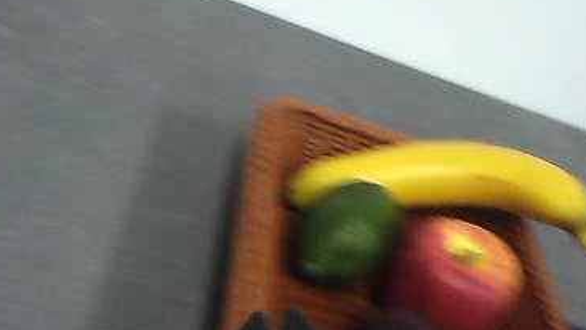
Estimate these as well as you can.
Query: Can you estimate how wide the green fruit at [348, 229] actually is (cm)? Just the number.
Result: 5.0
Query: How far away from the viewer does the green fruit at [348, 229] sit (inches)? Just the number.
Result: 16.3
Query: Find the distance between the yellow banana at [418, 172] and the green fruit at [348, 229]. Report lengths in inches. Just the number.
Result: 3.4
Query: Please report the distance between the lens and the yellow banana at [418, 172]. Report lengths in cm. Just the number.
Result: 47.4
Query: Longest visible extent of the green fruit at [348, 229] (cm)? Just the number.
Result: 7.2
